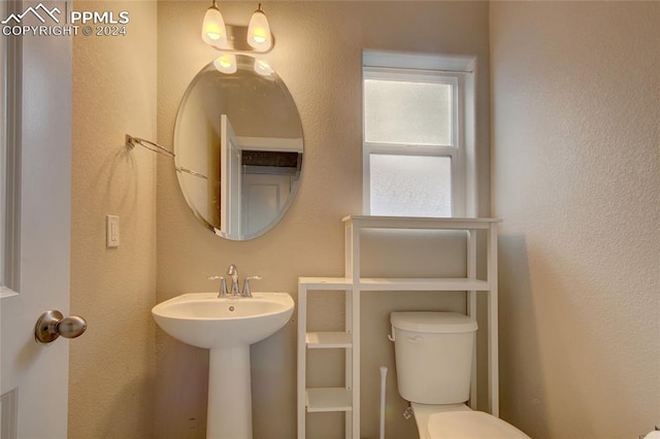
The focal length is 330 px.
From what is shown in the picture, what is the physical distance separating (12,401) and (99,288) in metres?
0.63

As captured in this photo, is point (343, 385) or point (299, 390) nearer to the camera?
point (299, 390)

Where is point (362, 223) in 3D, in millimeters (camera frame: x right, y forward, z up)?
(145, 1471, -16)

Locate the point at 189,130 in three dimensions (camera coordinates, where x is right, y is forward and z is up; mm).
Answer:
(-703, 1645, 446)

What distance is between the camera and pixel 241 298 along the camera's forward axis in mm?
1503

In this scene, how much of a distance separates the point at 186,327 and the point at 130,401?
0.48m

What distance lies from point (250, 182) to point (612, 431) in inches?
67.1

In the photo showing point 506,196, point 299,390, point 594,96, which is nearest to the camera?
point 594,96

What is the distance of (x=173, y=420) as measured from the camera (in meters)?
1.59

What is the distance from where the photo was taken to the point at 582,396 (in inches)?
47.2

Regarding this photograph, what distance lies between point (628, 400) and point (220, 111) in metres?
1.97

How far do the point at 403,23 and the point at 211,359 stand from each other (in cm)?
188

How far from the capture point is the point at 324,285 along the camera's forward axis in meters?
1.42

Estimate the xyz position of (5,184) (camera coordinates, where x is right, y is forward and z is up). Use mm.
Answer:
(-548, 557, 58)

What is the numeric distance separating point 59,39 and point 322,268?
4.21ft

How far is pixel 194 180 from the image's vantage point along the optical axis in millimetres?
1635

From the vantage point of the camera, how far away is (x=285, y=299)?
4.94 ft

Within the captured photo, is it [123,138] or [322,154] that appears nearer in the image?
[123,138]

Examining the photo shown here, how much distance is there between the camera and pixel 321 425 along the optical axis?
5.39 ft

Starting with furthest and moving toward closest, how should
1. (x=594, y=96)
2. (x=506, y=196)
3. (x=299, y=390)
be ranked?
(x=506, y=196) → (x=299, y=390) → (x=594, y=96)

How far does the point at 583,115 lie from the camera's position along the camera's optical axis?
1211mm

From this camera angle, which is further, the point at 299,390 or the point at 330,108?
the point at 330,108

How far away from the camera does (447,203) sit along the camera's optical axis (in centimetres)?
185
